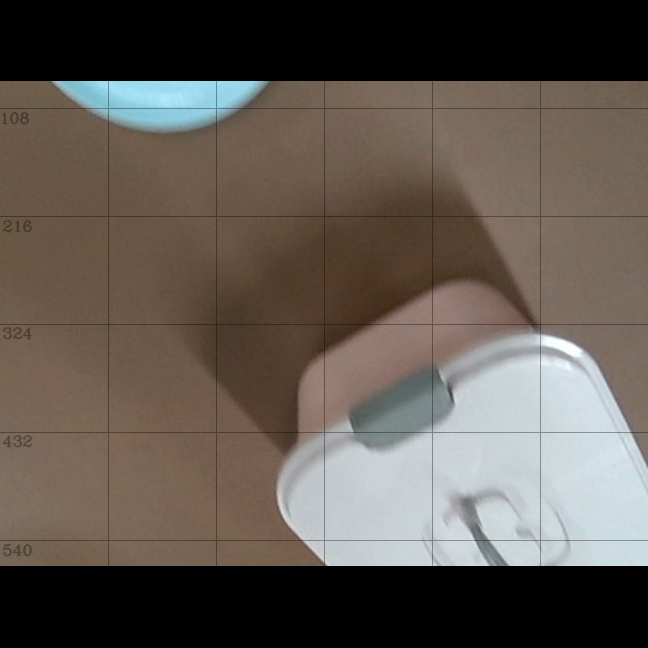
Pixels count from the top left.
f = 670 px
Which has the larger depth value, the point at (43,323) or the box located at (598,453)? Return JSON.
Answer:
{"answer": "point at (43,323)"}
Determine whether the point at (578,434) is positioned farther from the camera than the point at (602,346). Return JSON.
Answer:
{"answer": false}
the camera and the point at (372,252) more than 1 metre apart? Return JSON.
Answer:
{"answer": false}
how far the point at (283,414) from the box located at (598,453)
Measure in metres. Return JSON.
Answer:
{"answer_m": 0.271}
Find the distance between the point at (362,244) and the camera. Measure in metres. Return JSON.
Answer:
{"answer_m": 0.533}
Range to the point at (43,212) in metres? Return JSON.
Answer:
{"answer_m": 0.492}
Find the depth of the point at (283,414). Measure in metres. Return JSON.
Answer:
{"answer_m": 0.608}
